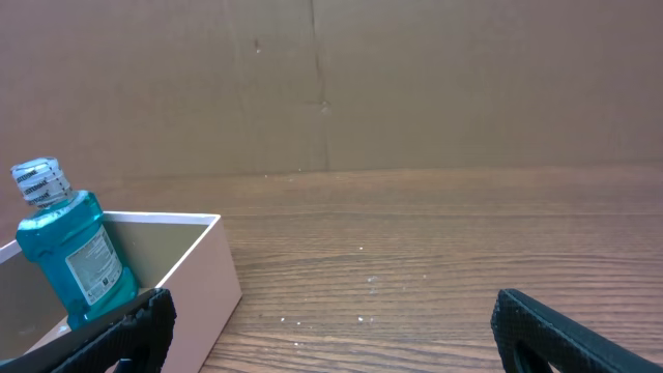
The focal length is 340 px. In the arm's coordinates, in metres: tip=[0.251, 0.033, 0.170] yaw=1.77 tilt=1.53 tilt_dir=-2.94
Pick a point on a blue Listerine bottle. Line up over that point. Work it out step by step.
Blue Listerine bottle: pixel (63, 239)
Where the gripper would land: below the picture
Gap right in the picture ≈ -0.235 m
Gap up in the picture ≈ 0.163 m
Picture right, in the arm's axes = (cos(yaw), sin(yaw)) = (cos(1.77), sin(1.77)) = (-0.198, 0.980)
Picture up, in the arm's axes = (-sin(yaw), cos(yaw)) = (-0.980, -0.198)
Move = gap right * picture right + gap up * picture up = -0.235 * (-0.198, 0.980) + 0.163 * (-0.980, -0.198) = (-0.113, -0.263) m
Goal = tip + move = (0.251, 0.033) + (-0.113, -0.263) = (0.138, -0.230) m
Distance to move = sqrt((-0.113)^2 + (-0.263)^2) = 0.286 m
Lined up to begin with (within 0.02 m)? 0.286 >= 0.02, so no
